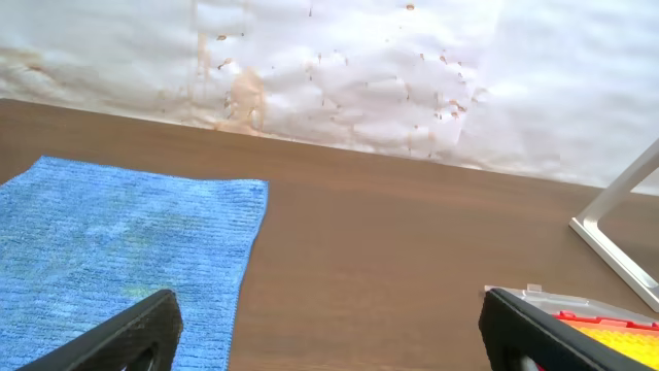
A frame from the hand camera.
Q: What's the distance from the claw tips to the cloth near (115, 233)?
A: 327 mm
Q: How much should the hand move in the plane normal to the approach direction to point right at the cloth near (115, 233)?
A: left: 227 mm, down: 123 mm
